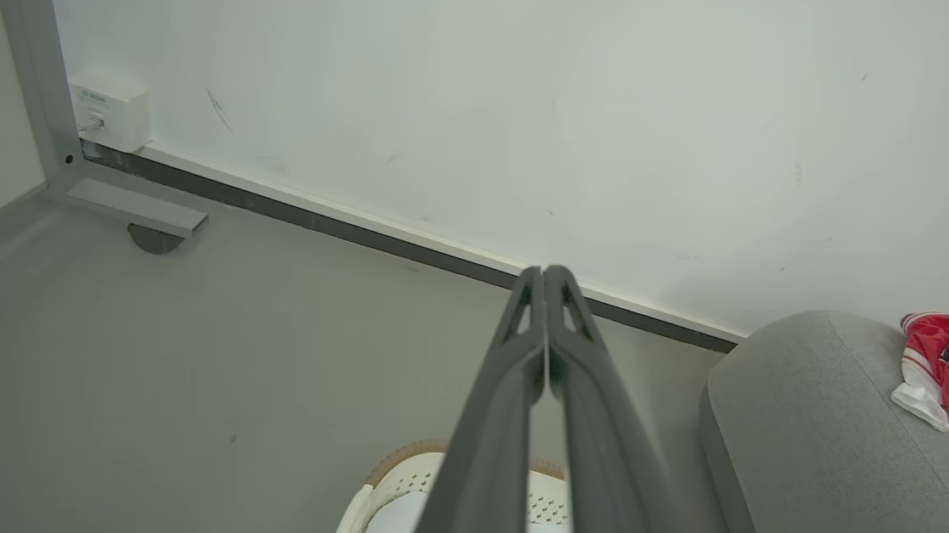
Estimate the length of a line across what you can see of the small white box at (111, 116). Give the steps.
Actual size ≈ 11.0 cm
Edges: (107, 72), (114, 148)
Apparent size = √((114 − 107)² + (148 − 72)²) = 76 px
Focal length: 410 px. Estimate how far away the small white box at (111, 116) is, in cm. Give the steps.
Depth = focal length × actual size ÷ apparent size = 410 × 11.0 ÷ 76 = 59.3 cm
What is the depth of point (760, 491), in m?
0.530
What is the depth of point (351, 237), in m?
0.757
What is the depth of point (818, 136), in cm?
65.5
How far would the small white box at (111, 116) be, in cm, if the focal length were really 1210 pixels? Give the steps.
Depth = focal length × actual size ÷ apparent size = 1210 × 11.0 ÷ 76 = 175.1 cm
